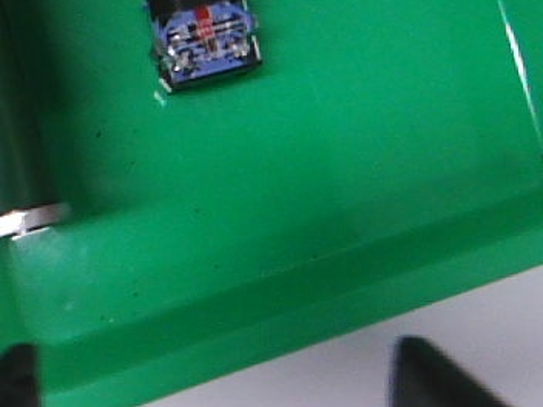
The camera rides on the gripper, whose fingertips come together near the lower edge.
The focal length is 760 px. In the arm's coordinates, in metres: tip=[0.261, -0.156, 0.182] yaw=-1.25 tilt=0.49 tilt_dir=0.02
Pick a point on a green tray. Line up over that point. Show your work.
Green tray: at (432, 137)
Where the gripper would land: (165, 331)
Error right in the picture: about 0.108 m
Error up in the picture: about 0.072 m
Picture right, in the arm's axes = (cos(yaw), sin(yaw)) = (cos(-1.25), sin(-1.25)) = (0.315, -0.949)
Picture up, in the arm's axes = (-sin(yaw), cos(yaw)) = (0.949, 0.315)
Move = error right * picture right + error up * picture up = 0.108 * (0.315, -0.949) + 0.072 * (0.949, 0.315) = (0.102, -0.080) m
Target = tip + move = (0.261, -0.156) + (0.102, -0.080) = (0.363, -0.236) m
Distance to move = sqrt(0.102^2 + (-0.080)^2) = 0.130 m
Already lined up (within 0.02 m)? 0.130 >= 0.02, so no
